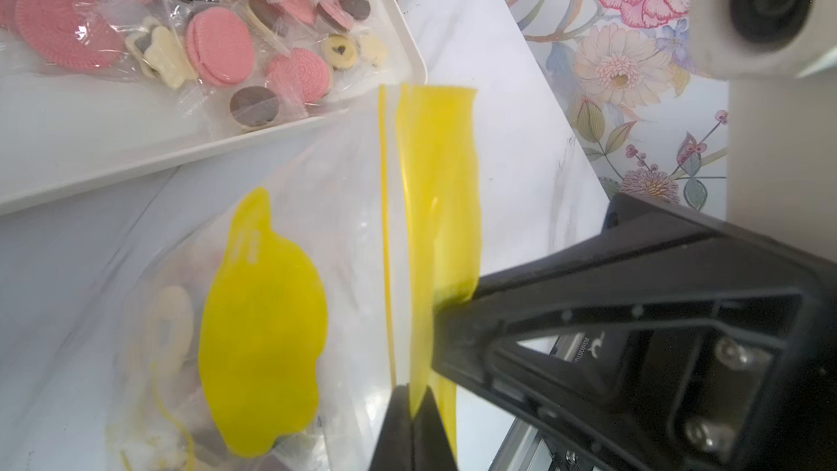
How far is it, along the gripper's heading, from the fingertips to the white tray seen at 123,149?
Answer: approximately 131 mm
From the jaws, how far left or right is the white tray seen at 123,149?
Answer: left by 162 mm
